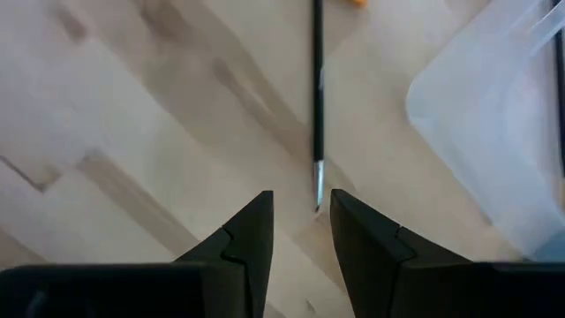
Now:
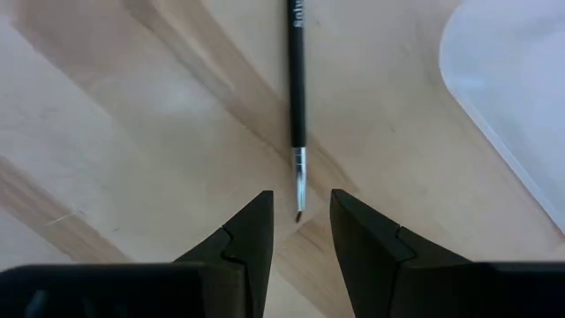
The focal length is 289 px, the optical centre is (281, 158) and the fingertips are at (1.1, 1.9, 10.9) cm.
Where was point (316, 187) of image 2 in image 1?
[328, 187]
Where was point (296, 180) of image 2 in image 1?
[316, 182]
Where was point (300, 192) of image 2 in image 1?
[319, 190]
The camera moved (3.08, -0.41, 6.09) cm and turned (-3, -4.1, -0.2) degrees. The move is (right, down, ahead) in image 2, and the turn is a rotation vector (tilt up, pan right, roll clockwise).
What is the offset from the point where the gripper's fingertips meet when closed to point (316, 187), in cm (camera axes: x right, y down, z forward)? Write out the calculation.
In image 1: (328, 187)
Lens distortion: small
Without the rotation = (328, 187) rotated by (3, 4.1, 0.2) degrees = (349, 172)
Parallax in x = 349 - 316 = 33 px
Pixels from centre = 349 - 281 = 68 px
Depth = (focal length * move right - pixels from centre * move ahead) / parallax = (289 * 3.08 - 68 * 6.09) / 33 = (890.12 - 414.12) / 33 = 476 / 33 = 14.4 cm
Right of the camera = (x - centre x) * depth / focal length = (316 - 281) * 14.4 / 289 = 1.7 cm
Down from the camera = (y - centre y) * depth / focal length = (187 - 158) * 14.4 / 289 = 1.4 cm
From the fingertips = (right, down, depth) - fingertips = (1.7, 1.4, 14.4) - (1.1, 1.9, 10.9) = (0.6, -0.5, 3.5) cm
Between the fingers? no
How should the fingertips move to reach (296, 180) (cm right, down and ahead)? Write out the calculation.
In image 1: (316, 182)
Lens distortion: small
Without the rotation = (316, 182) rotated by (3, 4.1, 0.2) degrees = (337, 167)
Parallax in x = 337 - 296 = 41 px
Pixels from centre = 337 - 281 = 56 px
Depth = (focal length * move right - pixels from centre * move ahead) / parallax = (289 * 3.08 - 56 * 6.09) / 41 = (890.12 - 341.04) / 41 = 549.08 / 41 = 13.4 cm
Right of the camera = (x - centre x) * depth / focal length = (296 - 281) * 13.4 / 289 = 0.7 cm
Down from the camera = (y - centre y) * depth / focal length = (180 - 158) * 13.4 / 289 = 1.0 cm
From the fingertips = (right, down, depth) - fingertips = (0.7, 1.0, 13.4) - (1.1, 1.9, 10.9) = (-0.4, -0.9, 2.5) cm
Between the fingers? no
